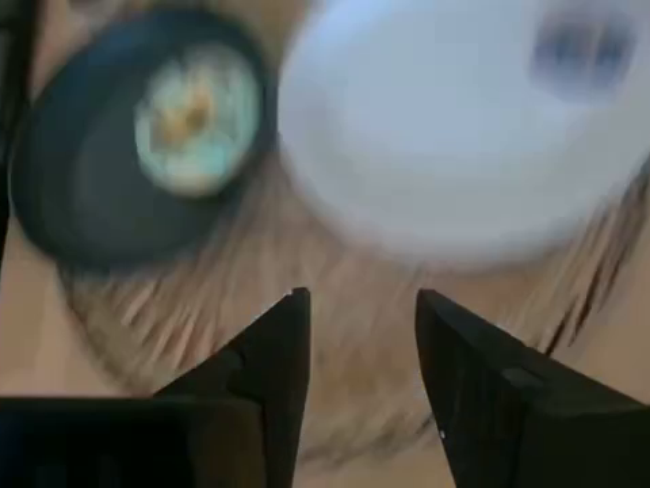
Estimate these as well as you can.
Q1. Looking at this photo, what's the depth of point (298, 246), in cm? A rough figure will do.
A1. Roughly 25 cm from the viewpoint.

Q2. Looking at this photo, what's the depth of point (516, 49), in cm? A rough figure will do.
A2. Roughly 23 cm from the viewpoint.

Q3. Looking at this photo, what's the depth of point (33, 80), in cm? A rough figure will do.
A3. Roughly 36 cm from the viewpoint.

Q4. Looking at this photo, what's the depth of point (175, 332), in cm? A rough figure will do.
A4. Roughly 25 cm from the viewpoint.

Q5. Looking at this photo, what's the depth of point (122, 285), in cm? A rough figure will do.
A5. Roughly 28 cm from the viewpoint.

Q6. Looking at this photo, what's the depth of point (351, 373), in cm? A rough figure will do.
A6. Roughly 22 cm from the viewpoint.

